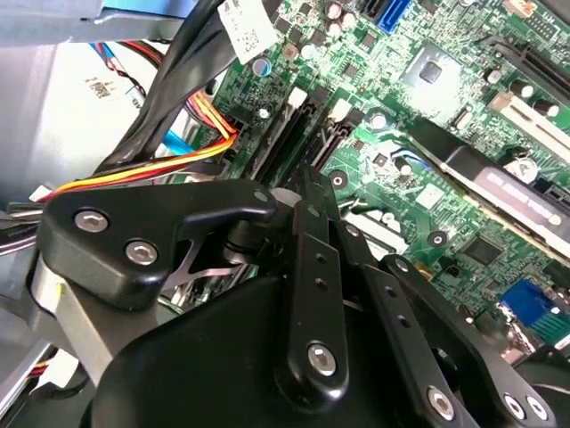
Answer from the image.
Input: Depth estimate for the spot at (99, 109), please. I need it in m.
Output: About 0.204 m.
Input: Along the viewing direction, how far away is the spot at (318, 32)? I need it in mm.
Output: The depth is 166 mm.
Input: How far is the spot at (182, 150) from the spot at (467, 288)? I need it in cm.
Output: 20.1 cm or so.
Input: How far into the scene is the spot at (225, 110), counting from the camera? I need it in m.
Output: Looks like 0.186 m.
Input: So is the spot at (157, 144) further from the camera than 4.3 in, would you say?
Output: yes
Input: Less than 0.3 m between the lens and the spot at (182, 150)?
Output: yes
